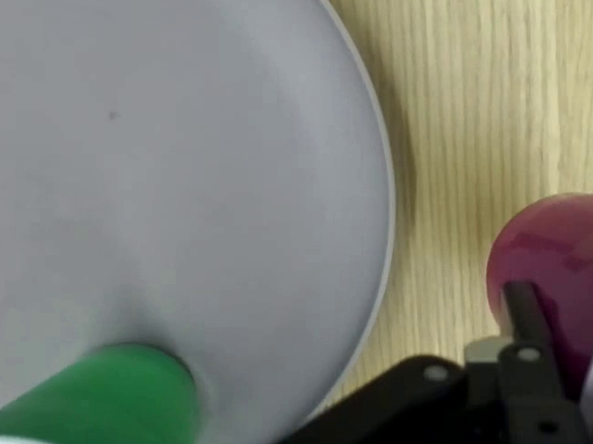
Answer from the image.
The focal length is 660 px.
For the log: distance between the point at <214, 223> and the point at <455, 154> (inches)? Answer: 4.0 in
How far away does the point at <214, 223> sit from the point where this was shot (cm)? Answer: 27.8 cm
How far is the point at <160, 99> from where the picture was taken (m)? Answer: 0.270 m
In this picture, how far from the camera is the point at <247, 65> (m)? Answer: 0.265 m
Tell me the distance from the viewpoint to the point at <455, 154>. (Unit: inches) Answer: 10.6 in
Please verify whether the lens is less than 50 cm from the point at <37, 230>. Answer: yep
